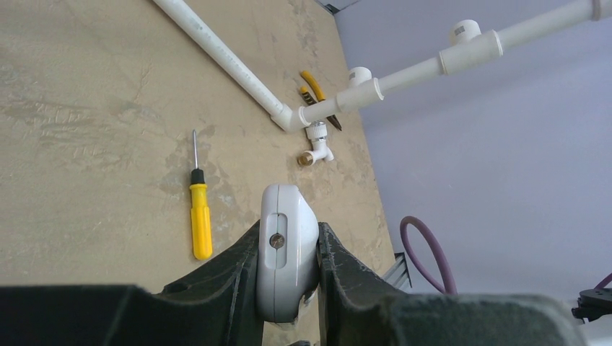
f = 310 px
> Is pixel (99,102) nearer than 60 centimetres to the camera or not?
yes
